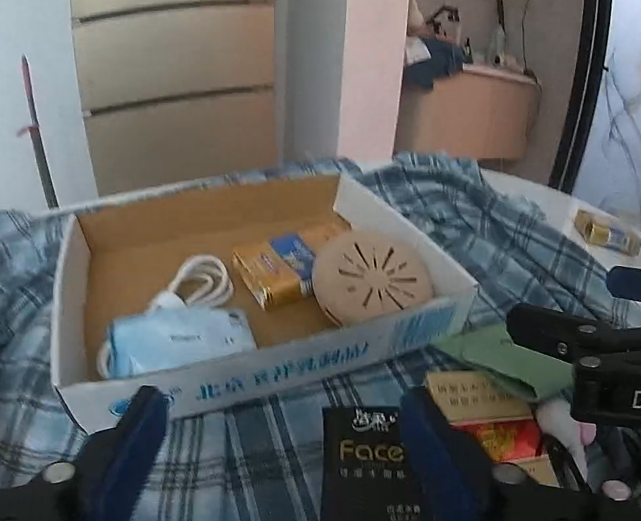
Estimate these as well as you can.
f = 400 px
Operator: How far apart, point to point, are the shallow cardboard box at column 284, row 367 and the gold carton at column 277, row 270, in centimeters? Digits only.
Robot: 9.0
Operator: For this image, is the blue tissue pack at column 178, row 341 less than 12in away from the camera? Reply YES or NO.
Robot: YES
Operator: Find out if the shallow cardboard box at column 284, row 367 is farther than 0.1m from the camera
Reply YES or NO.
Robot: YES
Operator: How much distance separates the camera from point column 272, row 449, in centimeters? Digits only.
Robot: 17.9
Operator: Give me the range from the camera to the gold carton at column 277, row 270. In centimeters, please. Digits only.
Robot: 27.0
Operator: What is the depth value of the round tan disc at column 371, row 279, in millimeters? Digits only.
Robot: 257
